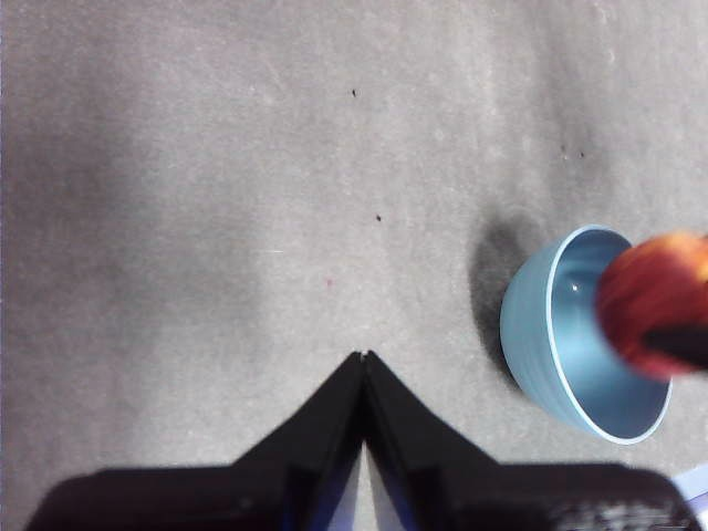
Could you estimate how far the bowl at (564, 343) is from the camera in centimeters?
About 33.5 cm from the camera.
At what distance from the camera does the spot at pixel (457, 254) appear in centimeters?
Around 30.1 cm.
Farther one, the spot at pixel (680, 334) or the spot at pixel (607, 304)?
The spot at pixel (607, 304).
I need to know: is the spot at pixel (612, 305) over 50 cm from the camera?
No
For this image, determine the depth of the spot at pixel (219, 434). Report lengths in centimeters.
Its depth is about 20.5 cm.
Range to the spot at pixel (121, 305) in centimeters?
The depth is 19.4 cm.
